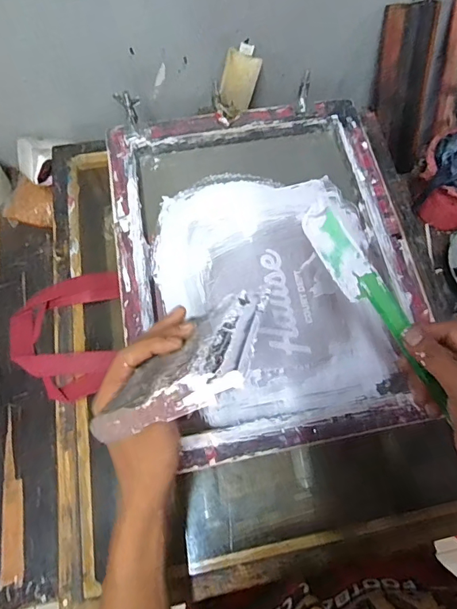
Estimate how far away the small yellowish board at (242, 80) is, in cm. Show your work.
Edge pixels: (248, 44), (229, 117)
Actual span ≈ 12.3 cm
Span in pixels = √((248 − 229)² + (117 − 44)²) = 75 px
Focal length ≈ 450 px
Depth = focal length × actual span ÷ span in pixels = 450 × 12.3 ÷ 75 = 73.8 cm
